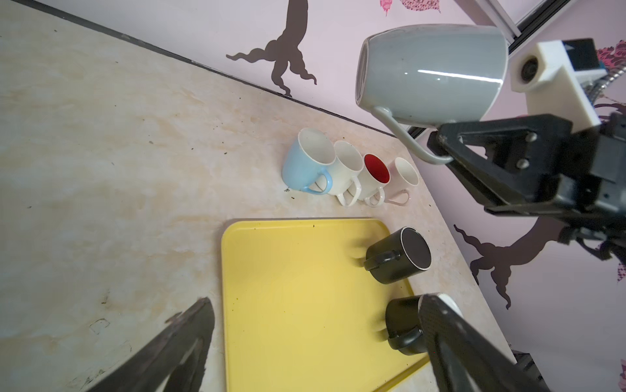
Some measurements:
Input: In which lateral direction, left or right, does the black mug @ (398, 256) sit relative to the gripper?
Output: right
Input: How deep is the black mug @ (398, 256) relative to the fingertips, in the gripper's pointing direction in millimeters?
Output: 235
Input: If the hand keeps moving straight where it points, how far until the fingertips are level with the yellow tray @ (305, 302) in millimeters?
Output: 171
Input: Could you work out how far sideways the hand has to go to line up with the yellow tray in millimeters?
Output: left by 16
